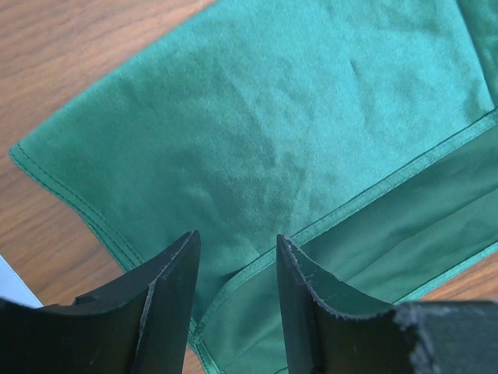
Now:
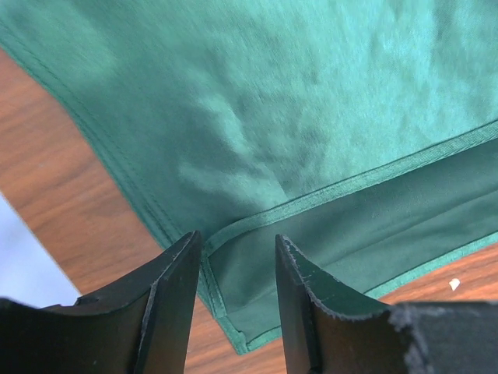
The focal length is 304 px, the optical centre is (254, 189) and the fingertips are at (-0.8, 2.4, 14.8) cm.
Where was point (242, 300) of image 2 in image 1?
[233, 356]
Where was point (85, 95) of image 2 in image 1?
[88, 196]
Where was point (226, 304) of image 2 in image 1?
[218, 365]
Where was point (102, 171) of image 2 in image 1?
[107, 253]
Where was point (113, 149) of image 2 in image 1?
[115, 235]
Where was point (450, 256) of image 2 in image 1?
[415, 294]
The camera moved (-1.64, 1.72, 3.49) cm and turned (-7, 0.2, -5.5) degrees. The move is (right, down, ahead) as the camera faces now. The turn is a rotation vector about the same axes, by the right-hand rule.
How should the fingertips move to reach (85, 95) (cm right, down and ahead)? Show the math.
In image 1: (88, 196)
Lens distortion: small
Without the rotation = (88, 196) rotated by (7, -0.2, 5.5) degrees = (87, 143)
Shift in y = 143 - 95 = 48 px
Pixels from centre = 143 - 189 = -46 px
Depth = (focal length * move down - pixels from centre * move ahead) / shift = (304 * 1.72 - (-46) * 3.49) / 48 = (522.88 - (-160.54)) / 48 = 683.42 / 48 = 14.2 cm
Right of the camera = (x - centre x) * depth / focal length = (85 - 254) * 14.2 / 304 = -7.9 cm
Down from the camera = (y - centre y) * depth / focal length = (95 - 189) * 14.2 / 304 = -4.4 cm
From the fingertips = (right, down, depth) - fingertips = (-7.9, -4.4, 14.2) - (-0.8, 2.4, 14.8) = (-7.1, -6.8, -0.6) cm
Is that point where the fingertips would close? no
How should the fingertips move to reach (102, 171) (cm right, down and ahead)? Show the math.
In image 1: (107, 253)
Lens distortion: small
Without the rotation = (107, 253) rotated by (7, -0.2, 5.5) degrees = (104, 201)
Shift in y = 201 - 171 = 30 px
Pixels from centre = 201 - 189 = 12 px
Depth = (focal length * move down - pixels from centre * move ahead) / shift = (304 * 1.72 - 12 * 3.49) / 30 = (522.88 - 41.88) / 30 = 481 / 30 = 16.0 cm
Right of the camera = (x - centre x) * depth / focal length = (102 - 254) * 16.0 / 304 = -8.0 cm
Down from the camera = (y - centre y) * depth / focal length = (171 - 189) * 16.0 / 304 = -0.9 cm
From the fingertips = (right, down, depth) - fingertips = (-8.0, -0.9, 16.0) - (-0.8, 2.4, 14.8) = (-7.2, -3.3, 1.2) cm
Is that point where the fingertips would close? no
